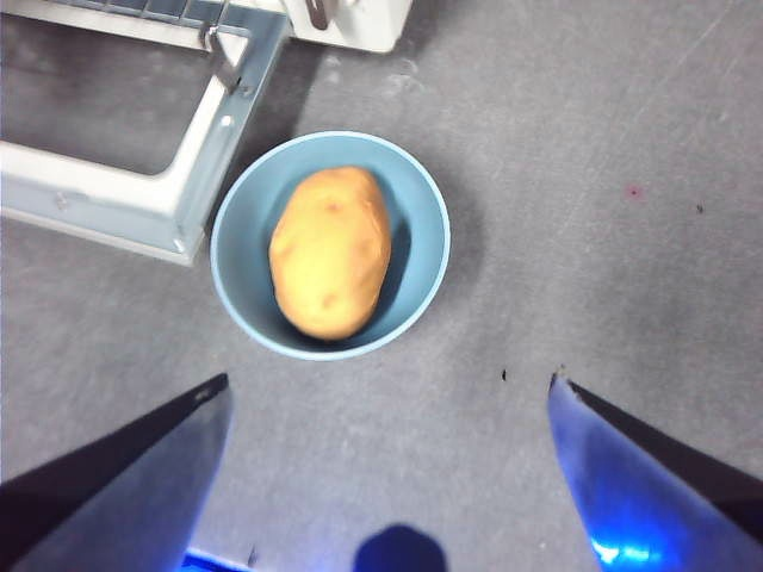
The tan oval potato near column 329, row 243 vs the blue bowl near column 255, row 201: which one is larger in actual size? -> the blue bowl
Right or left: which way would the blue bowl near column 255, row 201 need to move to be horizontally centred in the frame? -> right
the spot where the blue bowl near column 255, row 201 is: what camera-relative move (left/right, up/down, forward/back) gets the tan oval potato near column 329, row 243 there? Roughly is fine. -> 0.04 metres to the left, 0.03 metres up, 0.03 metres forward
